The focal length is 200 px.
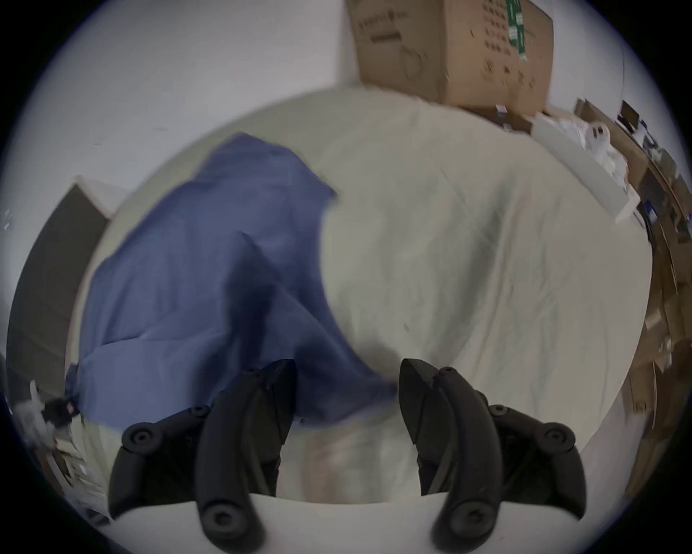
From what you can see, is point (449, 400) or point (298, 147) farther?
point (298, 147)

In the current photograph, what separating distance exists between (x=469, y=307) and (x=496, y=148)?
0.275 meters

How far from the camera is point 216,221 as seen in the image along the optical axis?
0.200 metres

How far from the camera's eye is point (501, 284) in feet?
0.387

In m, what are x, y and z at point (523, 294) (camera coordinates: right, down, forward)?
(0.128, 0.012, 0.112)

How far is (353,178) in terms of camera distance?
190 millimetres

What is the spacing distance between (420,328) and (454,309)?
2.6 centimetres

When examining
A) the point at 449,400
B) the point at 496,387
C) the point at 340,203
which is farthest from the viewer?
the point at 340,203

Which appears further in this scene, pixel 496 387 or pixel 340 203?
pixel 340 203

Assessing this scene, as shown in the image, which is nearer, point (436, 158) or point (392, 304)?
point (392, 304)

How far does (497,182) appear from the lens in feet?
0.560

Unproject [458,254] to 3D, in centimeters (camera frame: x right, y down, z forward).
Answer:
(8.2, -1.7, 13.4)

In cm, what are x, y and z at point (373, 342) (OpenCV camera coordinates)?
(1.6, 3.7, 11.3)

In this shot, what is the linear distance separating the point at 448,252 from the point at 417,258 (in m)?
0.025

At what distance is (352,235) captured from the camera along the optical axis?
0.153 meters

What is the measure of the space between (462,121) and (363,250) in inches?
13.94

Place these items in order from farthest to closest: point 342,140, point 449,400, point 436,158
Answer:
1. point 342,140
2. point 436,158
3. point 449,400

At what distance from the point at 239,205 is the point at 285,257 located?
0.346 ft

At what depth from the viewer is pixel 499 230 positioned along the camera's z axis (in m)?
0.140

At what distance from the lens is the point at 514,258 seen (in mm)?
126

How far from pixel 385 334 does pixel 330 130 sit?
0.302 m

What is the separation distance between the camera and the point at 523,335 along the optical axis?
0.324 ft

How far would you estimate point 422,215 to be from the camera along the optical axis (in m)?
0.156
